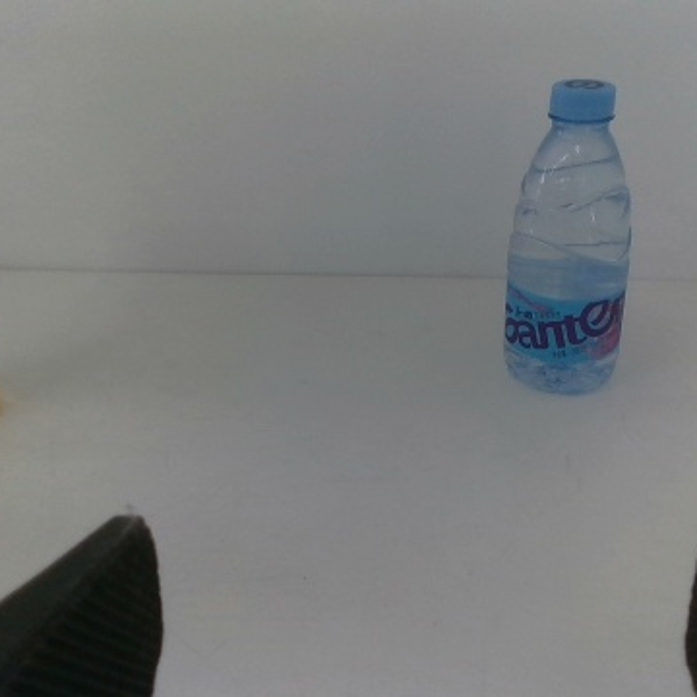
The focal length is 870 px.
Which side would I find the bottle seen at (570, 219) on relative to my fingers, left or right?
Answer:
For alignment with the bottle seen at (570, 219), the direction of travel is right.
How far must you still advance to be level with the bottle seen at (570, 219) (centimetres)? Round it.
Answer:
Ignoring sideways offset, the bottle seen at (570, 219) is ahead of the fingertips along the approach axis by 34 cm.
